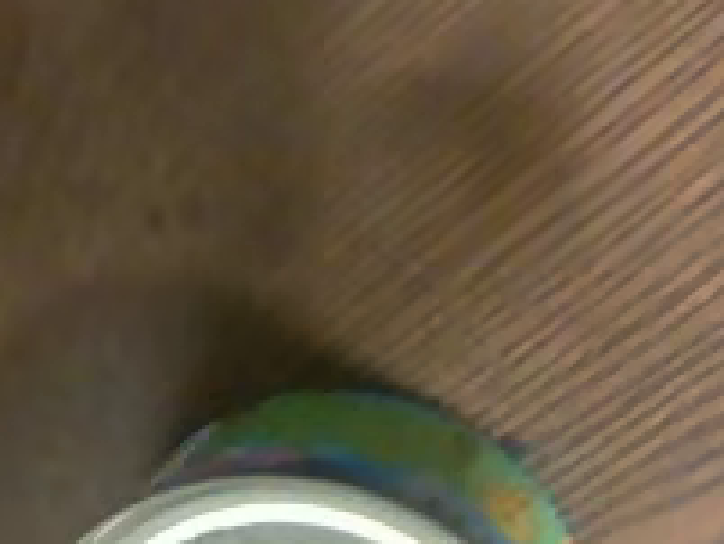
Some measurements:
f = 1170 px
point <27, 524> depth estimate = 20.5 centimetres
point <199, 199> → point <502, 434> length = 5.7 centimetres
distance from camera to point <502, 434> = 18.0 centimetres
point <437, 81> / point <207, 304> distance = 4.9 centimetres
